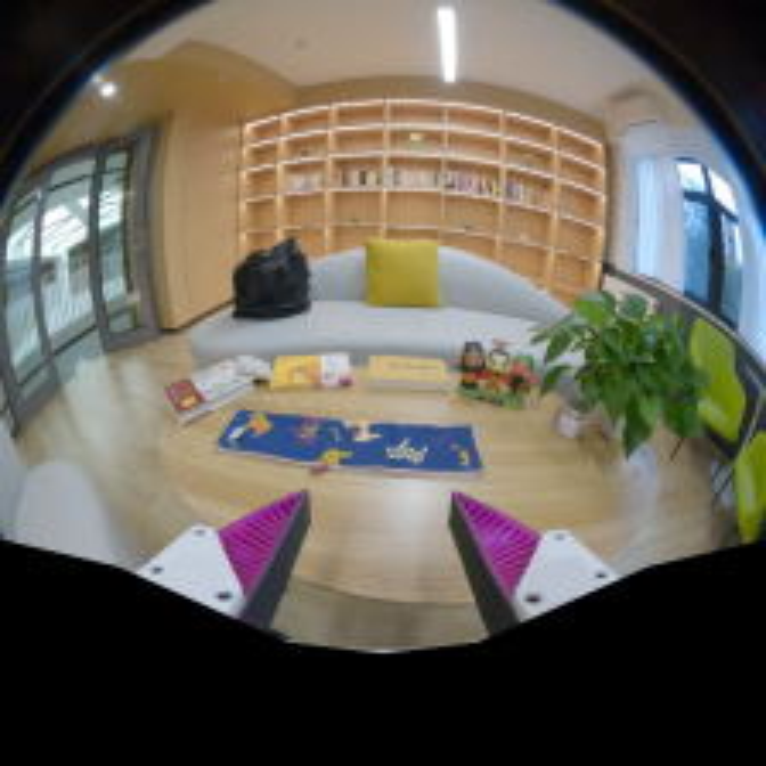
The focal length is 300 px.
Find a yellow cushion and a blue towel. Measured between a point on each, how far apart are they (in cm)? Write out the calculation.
Yellow cushion: pixel (405, 275), depth ≈ 148.4 cm
Blue towel: pixel (350, 442), depth ≈ 54.0 cm
Offset in the image plane ≈ 68.7 cm
Depth offset = 148.4 − 54.0 = 94.4 cm
Distance = √(offset in the image plane² + depth offset²) = √(68.7² + 94.4²) = 116.8 cm
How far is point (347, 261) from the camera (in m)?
1.564
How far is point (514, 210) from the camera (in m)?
2.451
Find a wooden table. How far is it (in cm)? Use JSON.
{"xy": [377, 538], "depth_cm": 37.6}
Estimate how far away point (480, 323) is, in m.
1.388
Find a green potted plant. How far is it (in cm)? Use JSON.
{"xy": [630, 360], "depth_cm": 41.2}
